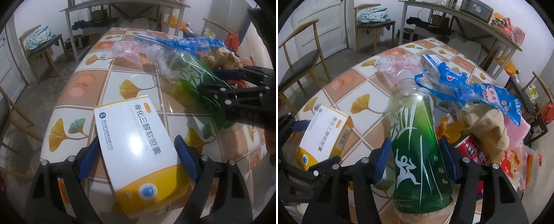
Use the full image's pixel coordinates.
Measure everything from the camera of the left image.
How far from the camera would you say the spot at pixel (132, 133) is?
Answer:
9.9 cm
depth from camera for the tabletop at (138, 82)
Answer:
18.7 cm
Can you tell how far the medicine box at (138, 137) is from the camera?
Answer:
9.8 cm
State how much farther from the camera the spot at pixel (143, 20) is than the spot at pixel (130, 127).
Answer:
91.8 cm
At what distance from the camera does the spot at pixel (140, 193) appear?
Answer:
6.8 cm
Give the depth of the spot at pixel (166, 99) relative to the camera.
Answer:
17.1 cm
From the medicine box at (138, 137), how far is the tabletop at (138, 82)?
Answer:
11.7 cm
